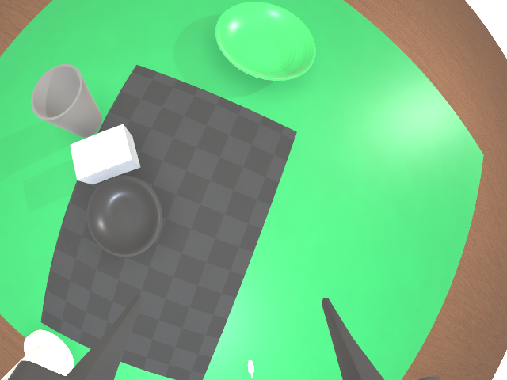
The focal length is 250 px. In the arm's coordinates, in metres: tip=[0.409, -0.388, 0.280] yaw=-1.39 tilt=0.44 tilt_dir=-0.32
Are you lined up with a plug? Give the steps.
Plug: pixel (250, 367)
Where the gripper would land: (206, 248)
Error right in the picture ≈ 0.060 m
Error up in the picture ≈ -0.193 m
Picture right, in the arm's axes = (cos(yaw), sin(yaw)) = (cos(-1.39), sin(-1.39)) = (0.180, -0.984)
Picture up, in the arm's axes = (-sin(yaw), cos(yaw)) = (0.984, 0.180)
Move = error right × picture right + error up × picture up = 0.060 × (0.180, -0.984) + (-0.193) × (0.984, 0.180) = (-0.179, -0.094) m
Target = tip + move = (0.409, -0.388) + (-0.179, -0.094) = (0.230, -0.482) m
Length of the move = √((-0.179)² + (-0.094)²) = 0.202 m
Lined up (within 0.02 m)? 0.202 ≥ 0.02, so no
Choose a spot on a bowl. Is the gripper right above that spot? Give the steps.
Bowl: pixel (124, 215)
Where the gripper would land: (206, 248)
Error right in the picture ≈ -0.111 m
Error up in the picture ≈ 0.043 m
Picture right, in the arm's axes = (cos(yaw), sin(yaw)) = (cos(-1.39), sin(-1.39)) = (0.180, -0.984)
Picture up, in the arm's axes = (-sin(yaw), cos(yaw)) = (0.984, 0.180)
Move = error right × picture right + error up × picture up = -0.111 × (0.180, -0.984) + 0.043 × (0.984, 0.180) = (0.022, 0.117) m
Target = tip + move = (0.409, -0.388) + (0.022, 0.117) = (0.431, -0.271) m
Length of the move = √(0.022² + 0.117²) = 0.119 m
Lined up (within 0.02 m)? 0.119 ≥ 0.02, so no
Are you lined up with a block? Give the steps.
Block: pixel (104, 155)
Where the gripper would land: (206, 248)
Error right in the picture ≈ -0.126 m
Error up in the picture ≈ 0.112 m
Picture right, in the arm's axes = (cos(yaw), sin(yaw)) = (cos(-1.39), sin(-1.39)) = (0.180, -0.984)
Picture up, in the arm's axes = (-sin(yaw), cos(yaw)) = (0.984, 0.180)
Move = error right × picture right + error up × picture up = -0.126 × (0.180, -0.984) + 0.112 × (0.984, 0.180) = (0.088, 0.144) m
Target = tip + move = (0.409, -0.388) + (0.088, 0.144) = (0.497, -0.244) m
Length of the move = √(0.088² + 0.144²) = 0.169 m
Lined up (within 0.02 m)? 0.169 ≥ 0.02, so no
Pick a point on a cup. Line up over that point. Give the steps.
Cup: pixel (61, 96)
Where the gripper would land: (206, 248)
Error right in the picture ≈ -0.204 m
Error up in the picture ≈ 0.191 m
Picture right, in the arm's axes = (cos(yaw), sin(yaw)) = (cos(-1.39), sin(-1.39)) = (0.180, -0.984)
Picture up, in the arm's axes = (-sin(yaw), cos(yaw)) = (0.984, 0.180)
Move = error right × picture right + error up × picture up = -0.204 × (0.180, -0.984) + 0.191 × (0.984, 0.180) = (0.151, 0.235) m
Target = tip + move = (0.409, -0.388) + (0.151, 0.235) = (0.560, -0.153) m
Length of the move = √(0.151² + 0.235²) = 0.279 m
Lined up already (within 0.02 m)? 0.279 ≥ 0.02, so no
